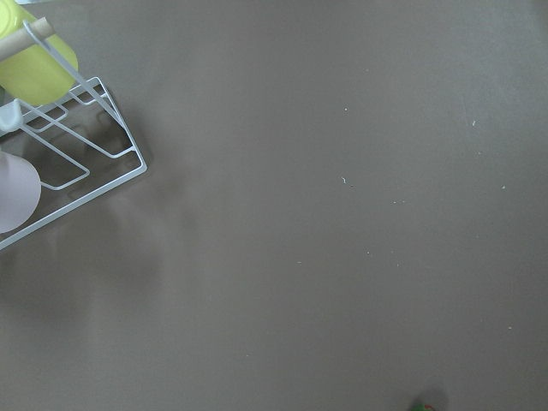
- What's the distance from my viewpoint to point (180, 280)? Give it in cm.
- Looks like 43.3 centimeters.
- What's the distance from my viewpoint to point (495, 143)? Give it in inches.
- 17.9 inches.
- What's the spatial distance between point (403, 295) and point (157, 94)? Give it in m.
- Just about 0.367 meters.
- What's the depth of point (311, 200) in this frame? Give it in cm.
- Roughly 44.7 centimeters.
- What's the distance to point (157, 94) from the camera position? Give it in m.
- Roughly 0.484 meters from the viewpoint.
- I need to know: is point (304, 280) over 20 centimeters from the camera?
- yes
